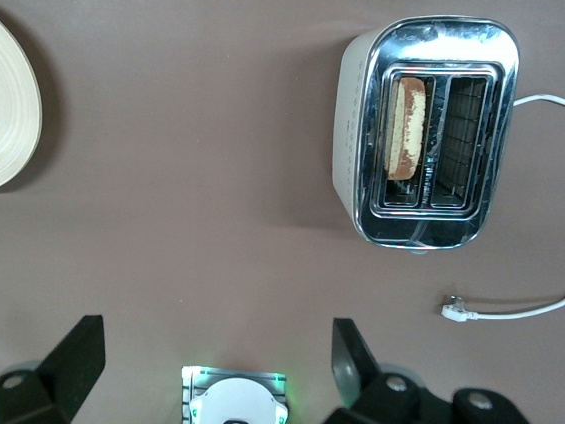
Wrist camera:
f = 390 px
Along the tool axis, the toaster near <428, 83> sits beyond the tool tip by 256 mm.
Reaching the bread near <406, 121> means the fingers travel 165 mm right, 96 mm up and 217 mm forward.
To point right at the toaster near <428, 83>, I need to shift 203 mm right and 138 mm up.
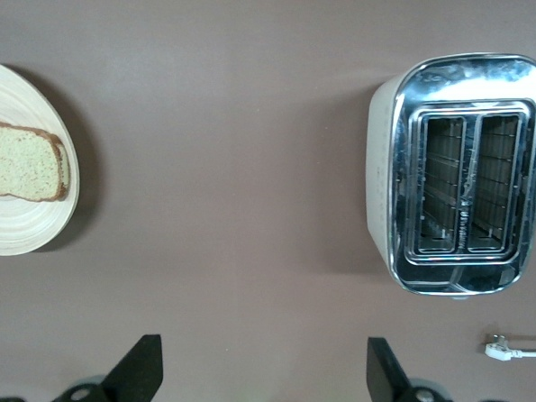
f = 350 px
Along the tool axis, the toaster near <457, 137> sits beyond the tool tip by 201 mm.
To point right at the toaster near <457, 137>, I need to shift 182 mm right and 118 mm up.
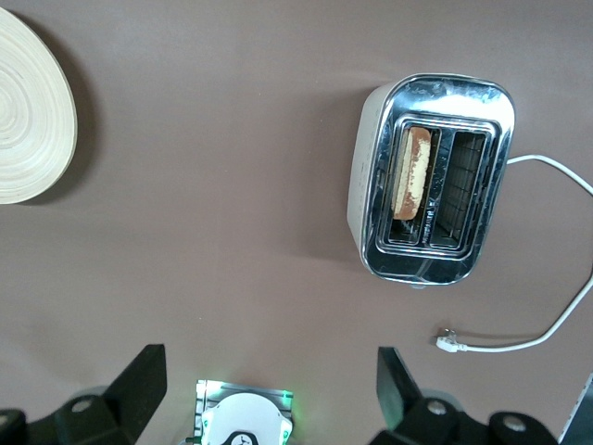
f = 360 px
Along the tool axis, the toaster near <435, 132> sits beyond the tool tip by 264 mm.
To point right at the toaster near <435, 132>, I need to shift 172 mm right and 136 mm up.
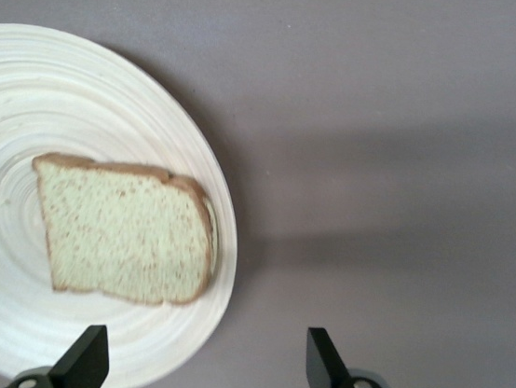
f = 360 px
Along the tool axis, the bread near <131, 228> sits beyond the tool tip by 108 mm.
To point right at the bread near <131, 228>, I need to shift 64 mm left and 31 mm up.
